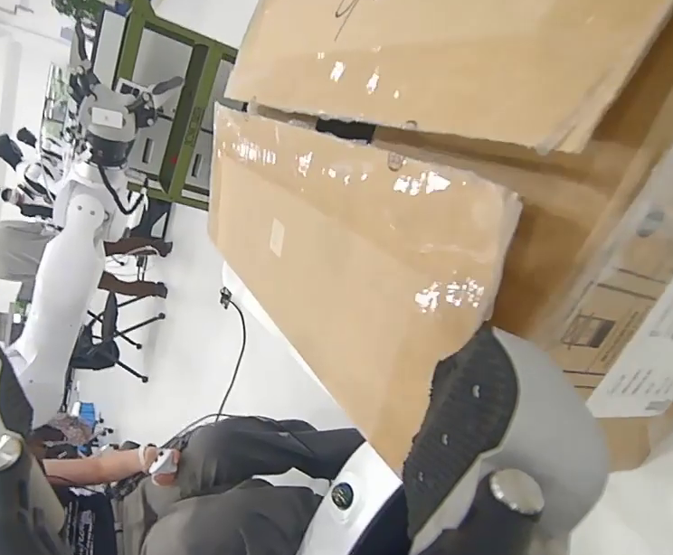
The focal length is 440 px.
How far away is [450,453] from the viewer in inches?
3.46

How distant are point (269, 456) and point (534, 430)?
3.206 ft

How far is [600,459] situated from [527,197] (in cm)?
10.4

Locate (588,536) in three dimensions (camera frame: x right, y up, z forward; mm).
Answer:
(150, -154, 271)

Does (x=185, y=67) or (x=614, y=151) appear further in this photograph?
(x=185, y=67)

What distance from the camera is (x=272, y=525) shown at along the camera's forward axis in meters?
0.840

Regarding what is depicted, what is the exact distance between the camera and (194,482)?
0.927 m

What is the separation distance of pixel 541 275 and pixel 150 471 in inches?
41.08

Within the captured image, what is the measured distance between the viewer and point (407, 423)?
0.586ft

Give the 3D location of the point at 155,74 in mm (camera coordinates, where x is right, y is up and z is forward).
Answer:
(-780, 886, 1810)

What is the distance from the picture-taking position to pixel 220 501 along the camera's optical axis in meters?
0.861

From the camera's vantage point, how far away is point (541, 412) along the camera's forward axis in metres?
0.080

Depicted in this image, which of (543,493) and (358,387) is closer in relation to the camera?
(543,493)

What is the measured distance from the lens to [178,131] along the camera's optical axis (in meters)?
1.888

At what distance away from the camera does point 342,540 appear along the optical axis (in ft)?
2.593

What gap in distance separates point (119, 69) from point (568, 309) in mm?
1907

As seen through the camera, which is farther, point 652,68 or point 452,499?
point 652,68

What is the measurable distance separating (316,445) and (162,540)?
416 mm

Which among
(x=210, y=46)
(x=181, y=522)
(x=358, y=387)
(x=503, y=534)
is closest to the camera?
(x=503, y=534)

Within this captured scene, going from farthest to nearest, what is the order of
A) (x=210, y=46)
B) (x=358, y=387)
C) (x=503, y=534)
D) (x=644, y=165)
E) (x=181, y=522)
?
(x=210, y=46)
(x=181, y=522)
(x=358, y=387)
(x=644, y=165)
(x=503, y=534)

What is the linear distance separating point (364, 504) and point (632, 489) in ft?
2.065

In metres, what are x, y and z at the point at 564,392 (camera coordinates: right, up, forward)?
(0.040, -0.021, 0.084)

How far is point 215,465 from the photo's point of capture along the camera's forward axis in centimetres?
92.4
